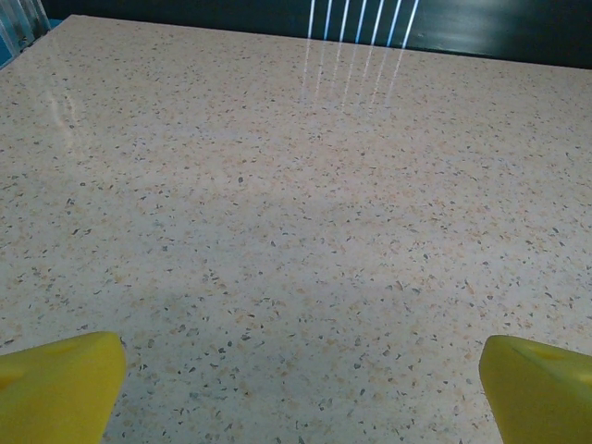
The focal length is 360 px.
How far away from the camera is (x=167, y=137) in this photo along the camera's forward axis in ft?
0.87

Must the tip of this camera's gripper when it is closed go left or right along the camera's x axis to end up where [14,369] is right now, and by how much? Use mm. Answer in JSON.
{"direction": "left", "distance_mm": 57}

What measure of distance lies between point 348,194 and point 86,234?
0.16 meters

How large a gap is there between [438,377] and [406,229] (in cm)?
8.9

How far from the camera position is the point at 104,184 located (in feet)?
0.74

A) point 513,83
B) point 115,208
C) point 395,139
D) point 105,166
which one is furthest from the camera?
point 513,83

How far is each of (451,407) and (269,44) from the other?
0.37 m

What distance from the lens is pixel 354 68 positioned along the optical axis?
0.36 metres

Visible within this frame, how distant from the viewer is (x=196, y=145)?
0.854 ft

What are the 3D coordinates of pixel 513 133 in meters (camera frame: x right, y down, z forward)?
(0.190, -0.076, 0.310)

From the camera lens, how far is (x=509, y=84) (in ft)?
1.23

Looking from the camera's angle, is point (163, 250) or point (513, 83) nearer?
point (163, 250)

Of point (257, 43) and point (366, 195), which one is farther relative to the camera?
point (257, 43)

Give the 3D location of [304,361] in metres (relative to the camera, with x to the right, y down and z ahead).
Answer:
(0.004, 0.063, 0.163)

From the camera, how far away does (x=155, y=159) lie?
0.25 m

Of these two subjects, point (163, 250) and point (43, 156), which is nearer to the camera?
point (163, 250)

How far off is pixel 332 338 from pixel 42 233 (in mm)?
167

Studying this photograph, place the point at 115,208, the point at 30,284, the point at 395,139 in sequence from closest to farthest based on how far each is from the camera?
the point at 30,284, the point at 115,208, the point at 395,139

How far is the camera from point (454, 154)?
0.28m

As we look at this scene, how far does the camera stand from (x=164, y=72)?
32.7cm

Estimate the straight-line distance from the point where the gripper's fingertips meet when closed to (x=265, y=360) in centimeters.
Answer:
7.6

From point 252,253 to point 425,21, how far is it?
352 millimetres

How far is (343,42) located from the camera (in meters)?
0.41

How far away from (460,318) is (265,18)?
372 mm

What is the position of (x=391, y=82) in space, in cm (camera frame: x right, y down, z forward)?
(9.4, -13.6, 35.2)

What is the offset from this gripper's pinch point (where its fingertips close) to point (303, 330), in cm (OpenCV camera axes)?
(0.3, 1.8, 8.0)

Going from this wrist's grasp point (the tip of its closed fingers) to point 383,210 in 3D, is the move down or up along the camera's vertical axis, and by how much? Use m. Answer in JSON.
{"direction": "up", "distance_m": 0.041}
